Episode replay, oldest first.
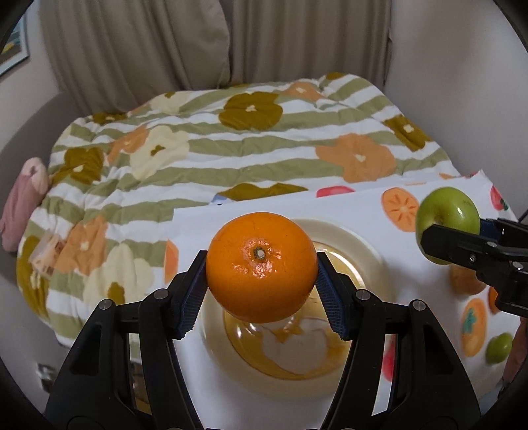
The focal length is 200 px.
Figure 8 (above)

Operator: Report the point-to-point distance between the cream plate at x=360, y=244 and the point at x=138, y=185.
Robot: Roughly 67.0 cm
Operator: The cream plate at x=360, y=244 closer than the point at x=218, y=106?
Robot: Yes
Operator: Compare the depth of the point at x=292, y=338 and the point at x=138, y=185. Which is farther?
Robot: The point at x=138, y=185
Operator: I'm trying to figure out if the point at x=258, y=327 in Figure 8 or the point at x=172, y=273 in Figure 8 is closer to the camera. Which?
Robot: The point at x=258, y=327 in Figure 8
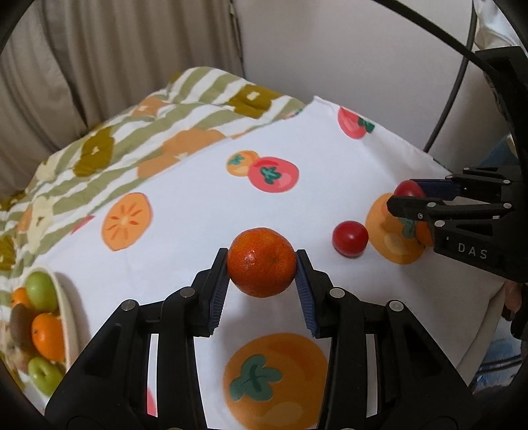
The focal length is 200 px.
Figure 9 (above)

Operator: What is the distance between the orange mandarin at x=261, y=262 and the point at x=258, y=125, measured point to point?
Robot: Roughly 58.6 cm
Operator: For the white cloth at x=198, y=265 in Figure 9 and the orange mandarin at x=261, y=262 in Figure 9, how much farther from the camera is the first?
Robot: Roughly 8.4 cm
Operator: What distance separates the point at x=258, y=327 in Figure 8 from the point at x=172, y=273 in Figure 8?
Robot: Roughly 12.1 cm
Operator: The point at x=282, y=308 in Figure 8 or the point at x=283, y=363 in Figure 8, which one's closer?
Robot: The point at x=282, y=308 in Figure 8
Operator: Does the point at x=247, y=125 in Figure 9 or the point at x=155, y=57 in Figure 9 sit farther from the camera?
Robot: The point at x=155, y=57 in Figure 9
